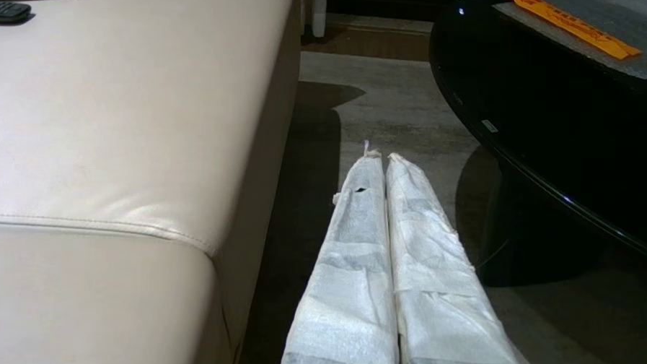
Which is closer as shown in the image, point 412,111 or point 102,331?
point 102,331

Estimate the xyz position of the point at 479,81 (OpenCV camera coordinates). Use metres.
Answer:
(0.222, -0.143, 0.661)

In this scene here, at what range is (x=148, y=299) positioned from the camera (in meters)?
0.376

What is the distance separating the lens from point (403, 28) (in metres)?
1.816

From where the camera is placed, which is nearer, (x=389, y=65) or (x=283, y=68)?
(x=283, y=68)

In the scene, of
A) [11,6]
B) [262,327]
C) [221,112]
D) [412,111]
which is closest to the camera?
[221,112]

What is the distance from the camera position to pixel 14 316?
1.164 ft

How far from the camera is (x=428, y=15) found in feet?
6.149

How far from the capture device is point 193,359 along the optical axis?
35.4 centimetres

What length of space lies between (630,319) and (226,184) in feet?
2.748

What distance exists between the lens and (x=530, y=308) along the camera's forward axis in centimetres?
88.7

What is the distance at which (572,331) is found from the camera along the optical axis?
852mm

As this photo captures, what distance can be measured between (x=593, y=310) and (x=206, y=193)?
0.806 m

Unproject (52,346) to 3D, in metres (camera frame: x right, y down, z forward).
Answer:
(-0.196, 0.119, 0.337)

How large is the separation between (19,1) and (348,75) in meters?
0.957

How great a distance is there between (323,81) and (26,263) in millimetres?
1199

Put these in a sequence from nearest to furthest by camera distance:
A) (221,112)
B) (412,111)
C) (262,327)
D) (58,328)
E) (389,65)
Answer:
(58,328) < (221,112) < (262,327) < (412,111) < (389,65)

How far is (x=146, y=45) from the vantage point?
0.669m

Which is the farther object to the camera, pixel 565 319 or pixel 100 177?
pixel 565 319

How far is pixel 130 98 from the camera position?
576 mm

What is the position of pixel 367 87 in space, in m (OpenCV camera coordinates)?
(0.139, -0.298, 1.479)

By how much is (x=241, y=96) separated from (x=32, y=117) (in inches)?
9.33

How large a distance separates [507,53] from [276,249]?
572mm
